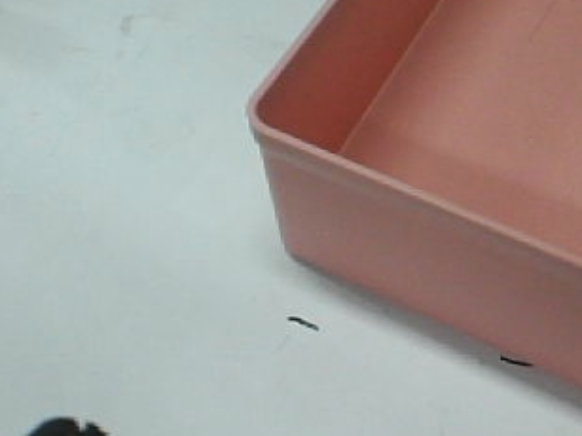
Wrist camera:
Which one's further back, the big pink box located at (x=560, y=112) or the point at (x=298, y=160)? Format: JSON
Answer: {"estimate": "big pink box located at (x=560, y=112)"}
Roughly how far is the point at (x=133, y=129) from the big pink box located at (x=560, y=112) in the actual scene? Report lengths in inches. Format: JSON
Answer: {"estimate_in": 9.0}
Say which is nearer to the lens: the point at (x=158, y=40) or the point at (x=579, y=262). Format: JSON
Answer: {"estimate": "point at (x=579, y=262)"}
